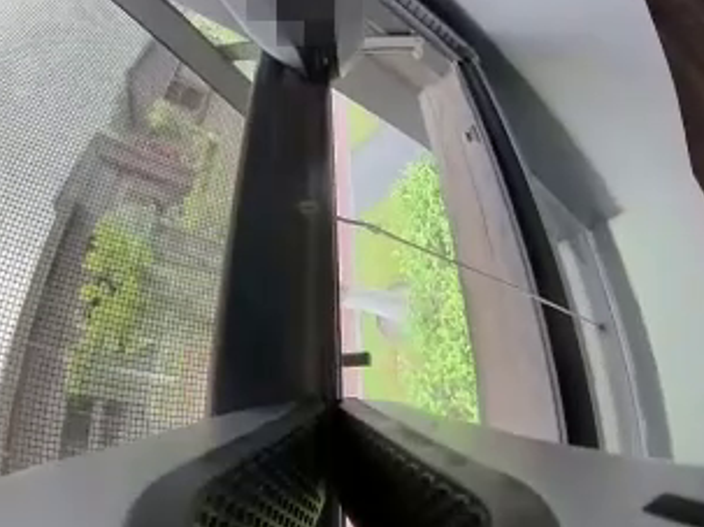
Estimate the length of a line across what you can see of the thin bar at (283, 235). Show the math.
True size ≈ 3.7 cm
Endpoints: (228, 235), (335, 235)
Size in pixels = 335 - 228 = 107 px
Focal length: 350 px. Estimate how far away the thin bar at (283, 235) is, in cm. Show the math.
Distance from the camera = focal length * true size / size in pixels = 350 * 3.7 / 107 = 12.1 cm
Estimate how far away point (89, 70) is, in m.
0.31
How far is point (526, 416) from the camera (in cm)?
28.1
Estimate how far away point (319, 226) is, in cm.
12.2
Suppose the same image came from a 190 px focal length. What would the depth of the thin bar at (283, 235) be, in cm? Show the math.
Distance from the camera = focal length * true size / size in pixels = 190 * 3.7 / 107 = 6.6 cm
